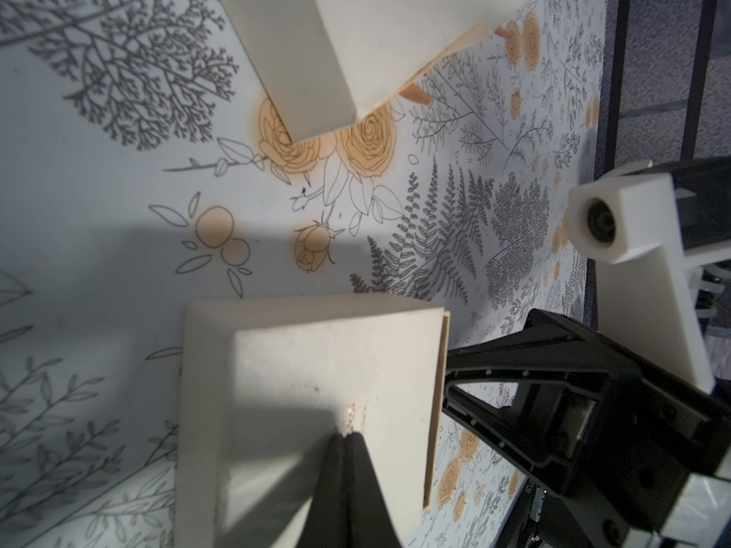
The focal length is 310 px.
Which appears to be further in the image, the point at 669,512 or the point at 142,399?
the point at 669,512

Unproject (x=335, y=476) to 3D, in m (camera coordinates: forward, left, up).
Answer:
(0.074, 0.008, -0.046)

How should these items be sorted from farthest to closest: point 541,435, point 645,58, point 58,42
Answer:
point 645,58
point 541,435
point 58,42

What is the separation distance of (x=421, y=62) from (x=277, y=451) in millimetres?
119

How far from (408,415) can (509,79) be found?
24.0 cm

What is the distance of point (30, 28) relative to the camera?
0.060 m

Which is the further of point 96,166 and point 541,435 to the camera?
point 541,435

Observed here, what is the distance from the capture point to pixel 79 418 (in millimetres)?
74

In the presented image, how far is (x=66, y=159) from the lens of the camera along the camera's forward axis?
6.7 cm

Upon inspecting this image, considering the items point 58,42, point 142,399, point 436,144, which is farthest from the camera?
point 436,144

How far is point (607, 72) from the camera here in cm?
49.2

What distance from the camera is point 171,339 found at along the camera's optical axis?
0.288 ft

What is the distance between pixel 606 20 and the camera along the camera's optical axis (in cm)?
44.1

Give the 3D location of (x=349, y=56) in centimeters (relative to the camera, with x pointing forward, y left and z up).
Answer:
(8.1, 0.5, 5.4)

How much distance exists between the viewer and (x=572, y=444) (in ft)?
0.473

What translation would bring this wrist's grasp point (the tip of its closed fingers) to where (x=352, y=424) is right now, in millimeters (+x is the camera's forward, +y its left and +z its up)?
(3, -4, 5)

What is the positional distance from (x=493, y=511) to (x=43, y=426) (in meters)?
0.380

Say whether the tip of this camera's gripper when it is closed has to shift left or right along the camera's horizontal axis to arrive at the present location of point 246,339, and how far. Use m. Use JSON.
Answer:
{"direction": "left", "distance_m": 0.020}

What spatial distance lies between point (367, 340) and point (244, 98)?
0.272ft

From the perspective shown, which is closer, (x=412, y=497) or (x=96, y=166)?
(x=96, y=166)

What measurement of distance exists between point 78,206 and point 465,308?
217mm

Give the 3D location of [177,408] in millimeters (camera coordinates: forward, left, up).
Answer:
(91, 59, -39)

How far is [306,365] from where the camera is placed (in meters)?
0.082

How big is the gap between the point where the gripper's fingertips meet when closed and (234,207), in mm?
79

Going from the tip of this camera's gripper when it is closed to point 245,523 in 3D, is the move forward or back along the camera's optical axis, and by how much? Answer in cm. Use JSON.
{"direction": "back", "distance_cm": 2.1}

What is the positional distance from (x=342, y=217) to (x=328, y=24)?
6.7cm

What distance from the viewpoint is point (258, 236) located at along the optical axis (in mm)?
105
